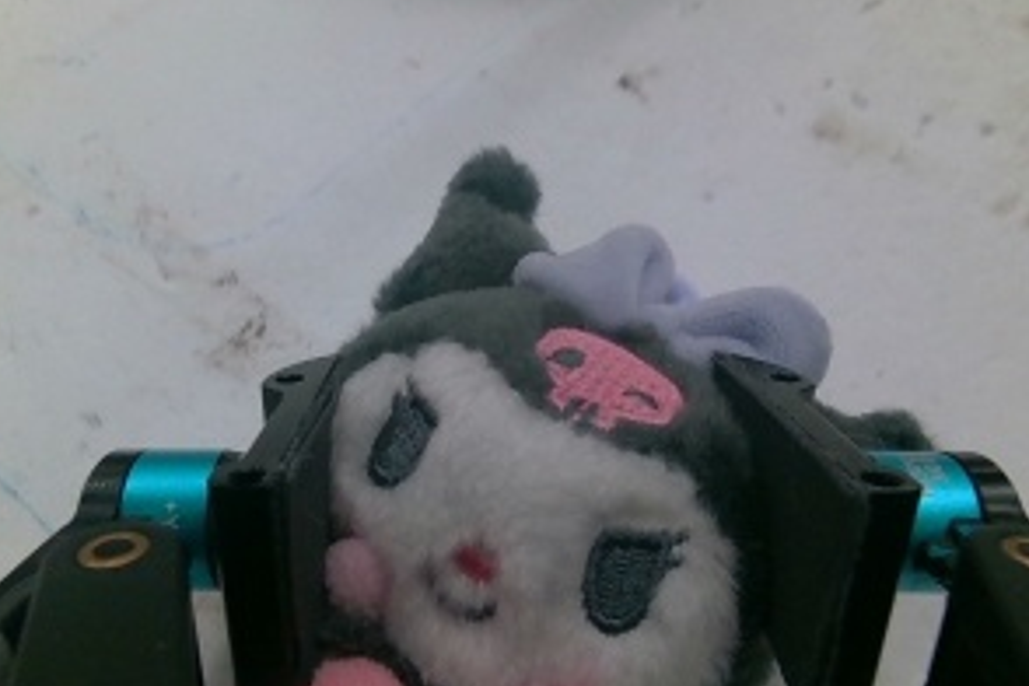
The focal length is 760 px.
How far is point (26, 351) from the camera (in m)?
0.160
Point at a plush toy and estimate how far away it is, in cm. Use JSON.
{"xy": [547, 572], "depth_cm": 8.2}
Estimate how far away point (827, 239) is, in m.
0.168
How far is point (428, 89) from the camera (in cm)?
19.9
